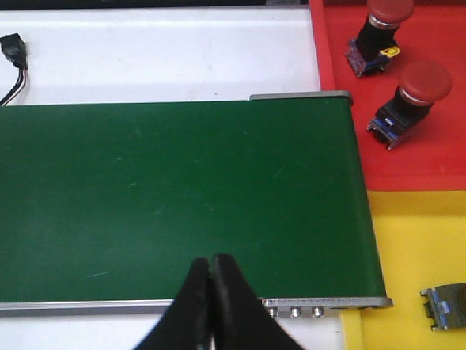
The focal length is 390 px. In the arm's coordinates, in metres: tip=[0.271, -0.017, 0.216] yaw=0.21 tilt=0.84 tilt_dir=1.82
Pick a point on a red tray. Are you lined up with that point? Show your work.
Red tray: at (428, 161)
Spot straight below the gripper: (230, 336)
Gap right in the picture ~ 0.181 m
Gap up in the picture ~ 0.151 m
Picture right, in the arm's axes = (cos(yaw), sin(yaw)) = (cos(0.21), sin(0.21)) = (0.978, 0.208)
Picture up, in the arm's axes = (-sin(yaw), cos(yaw)) = (-0.208, 0.978)
Move = gap right * picture right + gap up * picture up = 0.181 * (0.978, 0.208) + 0.151 * (-0.208, 0.978) = (0.146, 0.185) m
New position = tip + move = (0.271, -0.017) + (0.146, 0.185) = (0.417, 0.168) m
Distance to move = sqrt(0.146**2 + 0.185**2) = 0.236 m
Lined up (within 0.02 m)? 0.236 >= 0.02, so no
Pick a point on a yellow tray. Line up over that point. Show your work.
Yellow tray: at (391, 344)
Spot straight below the gripper: (230, 336)
Gap right in the picture ~ 0.118 m
Gap up in the picture ~ 0.000 m
Picture right, in the arm's axes = (cos(yaw), sin(yaw)) = (cos(0.21), sin(0.21)) = (0.978, 0.208)
Picture up, in the arm's axes = (-sin(yaw), cos(yaw)) = (-0.208, 0.978)
Move = gap right * picture right + gap up * picture up = 0.118 * (0.978, 0.208) + 0.000 * (-0.208, 0.978) = (0.115, 0.025) m
New position = tip + move = (0.271, -0.017) + (0.115, 0.025) = (0.386, 0.008) m
Distance to move = sqrt(0.115**2 + 0.025**2) = 0.118 m
Lined up before the move (within 0.02 m)? 0.118 >= 0.02, so no
